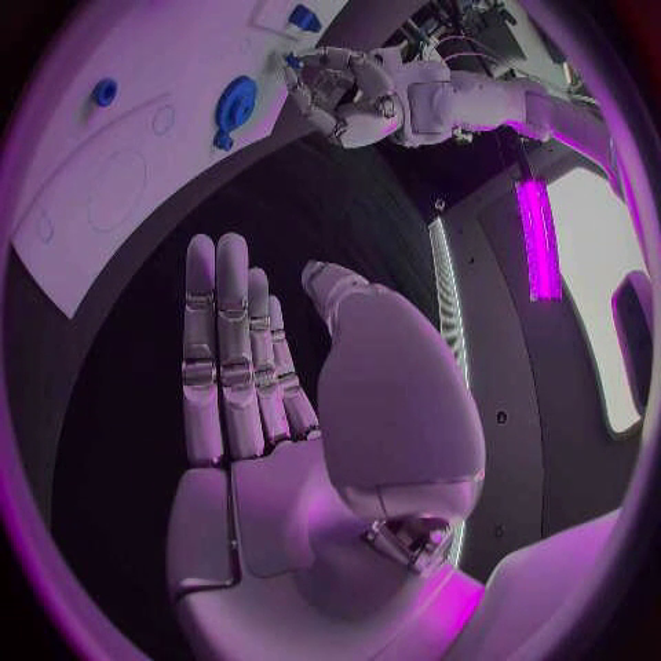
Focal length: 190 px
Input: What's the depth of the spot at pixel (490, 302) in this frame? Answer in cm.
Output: 154.4cm
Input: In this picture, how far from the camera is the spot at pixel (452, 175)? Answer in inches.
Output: 82.1in
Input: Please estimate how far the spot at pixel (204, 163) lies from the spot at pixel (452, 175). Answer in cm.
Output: 335.8cm
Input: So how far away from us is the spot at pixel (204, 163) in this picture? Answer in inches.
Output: 6.6in
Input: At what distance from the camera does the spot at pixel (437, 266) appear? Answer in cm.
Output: 232.9cm
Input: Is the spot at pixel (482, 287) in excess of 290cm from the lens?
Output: no
